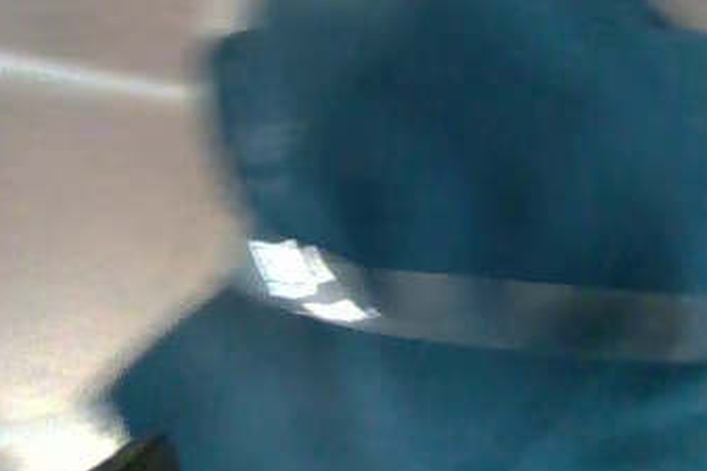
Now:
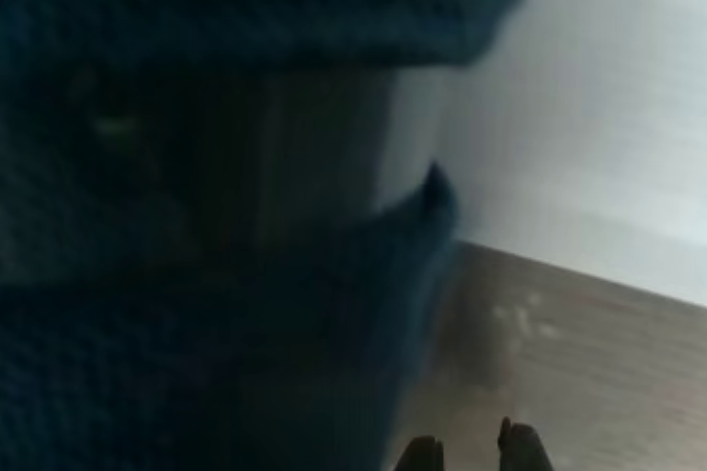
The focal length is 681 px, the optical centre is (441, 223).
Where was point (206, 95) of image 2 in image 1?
[616, 302]
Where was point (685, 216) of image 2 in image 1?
out of view
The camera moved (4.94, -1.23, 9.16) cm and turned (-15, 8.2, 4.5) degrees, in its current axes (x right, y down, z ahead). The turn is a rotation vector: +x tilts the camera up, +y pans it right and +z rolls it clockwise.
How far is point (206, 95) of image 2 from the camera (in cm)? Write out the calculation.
In image 1: (616, 302)
Lens distortion: small
Without the rotation = (616, 302) rotated by (15, -8.2, -4.5) degrees = (514, 113)
Parallax in x = 514 - 206 = 308 px
Pixels from centre = 514 - 441 = 73 px
Depth = (focal length × move right - pixels from centre × move ahead) / parallax = (681 × 4.94 - 73 × 9.16) / 308 = (3364.14 - 668.68) / 308 = 2695.46 / 308 = 8.8 cm
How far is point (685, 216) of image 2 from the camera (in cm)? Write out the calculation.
In image 1: out of view, so can't triangulate
Estimated depth ≈ 9.4 cm
